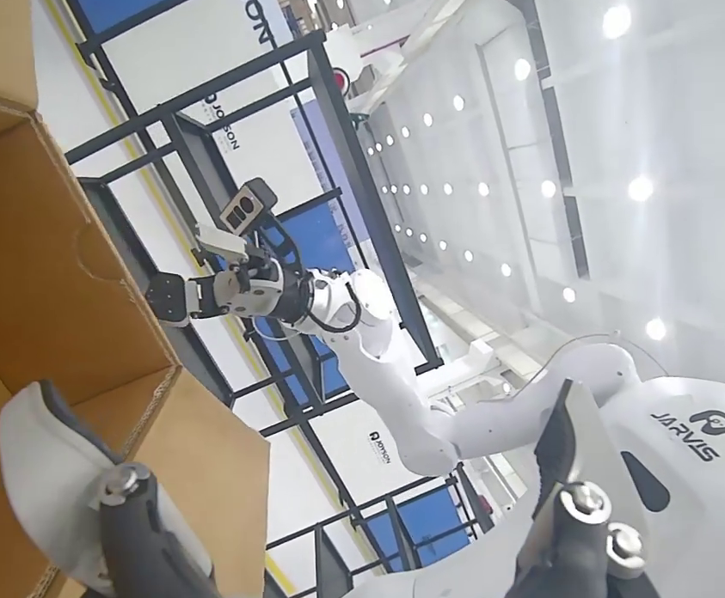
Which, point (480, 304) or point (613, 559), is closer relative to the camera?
point (613, 559)

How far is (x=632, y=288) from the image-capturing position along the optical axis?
194.80 inches

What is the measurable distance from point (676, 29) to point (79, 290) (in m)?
5.329

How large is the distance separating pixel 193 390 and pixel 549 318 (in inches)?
251.97

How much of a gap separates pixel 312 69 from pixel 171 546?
1.035 m

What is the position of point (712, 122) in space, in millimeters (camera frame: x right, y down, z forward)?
(3215, -1637, 3864)

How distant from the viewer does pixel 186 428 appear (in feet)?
0.995

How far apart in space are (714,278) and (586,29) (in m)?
2.944

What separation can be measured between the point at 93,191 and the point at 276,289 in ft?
3.367

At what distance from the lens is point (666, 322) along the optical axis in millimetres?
4673

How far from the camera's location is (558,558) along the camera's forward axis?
0.062 m

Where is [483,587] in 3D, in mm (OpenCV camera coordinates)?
(124, 289, 372)

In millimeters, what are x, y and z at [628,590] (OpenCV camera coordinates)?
(49, 52, 65)

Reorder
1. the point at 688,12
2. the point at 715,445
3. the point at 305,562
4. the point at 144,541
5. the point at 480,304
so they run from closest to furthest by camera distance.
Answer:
the point at 144,541
the point at 715,445
the point at 305,562
the point at 688,12
the point at 480,304

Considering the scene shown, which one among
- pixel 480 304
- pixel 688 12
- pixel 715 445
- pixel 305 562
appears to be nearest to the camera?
pixel 715 445

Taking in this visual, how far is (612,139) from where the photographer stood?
474.3 cm

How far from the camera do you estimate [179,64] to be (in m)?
2.656

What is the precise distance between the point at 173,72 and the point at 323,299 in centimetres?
280.8

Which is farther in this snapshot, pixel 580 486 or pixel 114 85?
pixel 114 85

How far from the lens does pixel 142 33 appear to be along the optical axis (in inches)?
101.71

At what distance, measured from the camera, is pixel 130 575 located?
0.057 meters

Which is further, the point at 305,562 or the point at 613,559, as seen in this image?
the point at 305,562

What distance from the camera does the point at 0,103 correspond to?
0.920 ft
